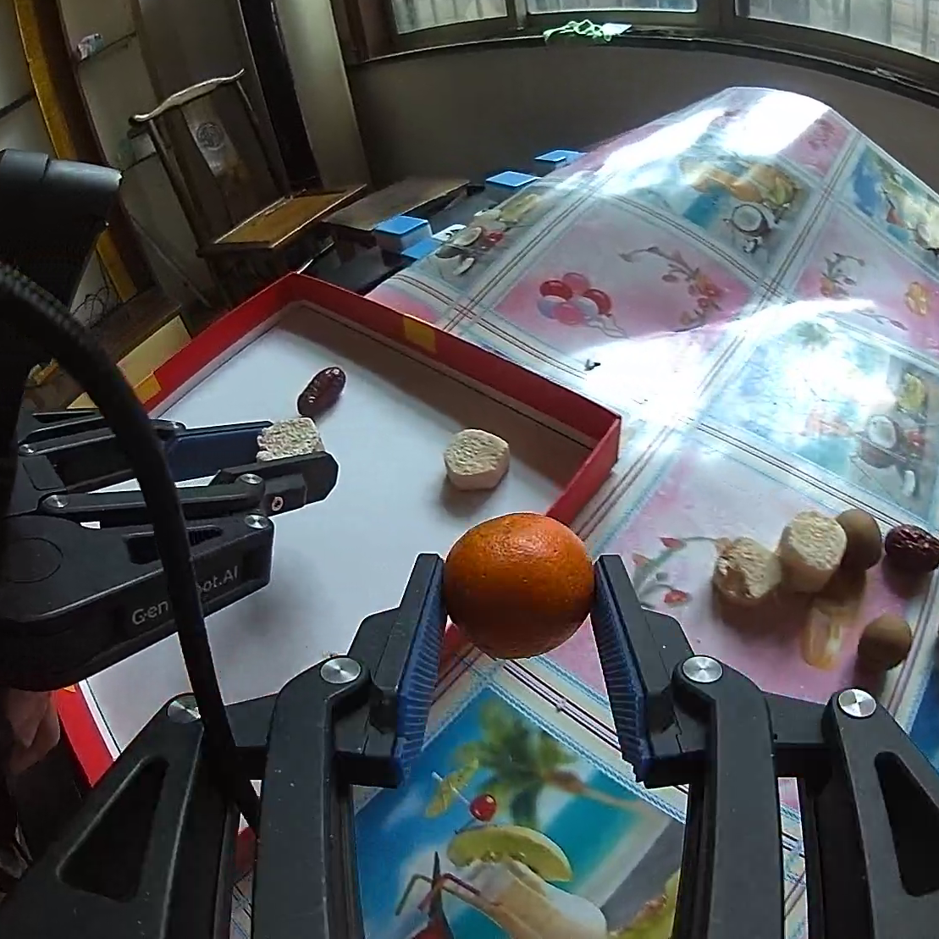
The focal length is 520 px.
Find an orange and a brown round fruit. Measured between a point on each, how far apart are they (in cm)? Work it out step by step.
Orange: pixel (516, 577), depth: about 10.6 cm
Brown round fruit: pixel (860, 527), depth: about 17.2 cm
Gap in the image plane: about 13.8 cm
Depth gap = 17.2 - 10.6 = 6.6 cm
Distance = sqrt(gap in the image plane^2 + depth gap^2) = sqrt(13.8^2 + 6.6^2) = 15.3 cm
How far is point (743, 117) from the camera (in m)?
0.39
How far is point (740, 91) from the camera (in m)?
0.43
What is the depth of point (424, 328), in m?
0.27
